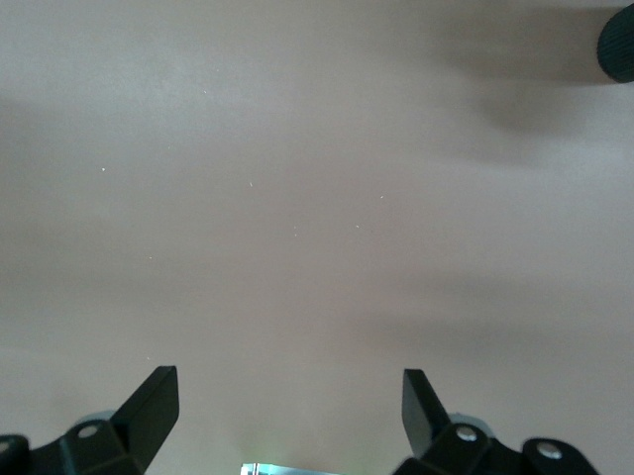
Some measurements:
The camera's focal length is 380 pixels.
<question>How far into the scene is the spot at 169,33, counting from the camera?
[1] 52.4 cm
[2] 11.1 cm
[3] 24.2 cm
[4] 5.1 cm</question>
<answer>1</answer>
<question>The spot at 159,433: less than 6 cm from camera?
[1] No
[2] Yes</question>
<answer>1</answer>
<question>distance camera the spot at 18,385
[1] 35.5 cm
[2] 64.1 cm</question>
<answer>2</answer>
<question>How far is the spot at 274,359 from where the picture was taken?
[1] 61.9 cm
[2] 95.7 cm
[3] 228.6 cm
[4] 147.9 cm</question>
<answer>1</answer>
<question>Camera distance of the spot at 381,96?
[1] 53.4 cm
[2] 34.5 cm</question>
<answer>1</answer>
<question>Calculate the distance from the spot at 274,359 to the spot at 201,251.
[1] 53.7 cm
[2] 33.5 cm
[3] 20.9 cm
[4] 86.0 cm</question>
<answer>3</answer>
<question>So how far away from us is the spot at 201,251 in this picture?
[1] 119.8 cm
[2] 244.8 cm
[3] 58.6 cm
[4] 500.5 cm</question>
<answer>3</answer>
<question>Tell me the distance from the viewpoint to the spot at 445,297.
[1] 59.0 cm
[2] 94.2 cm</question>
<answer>1</answer>
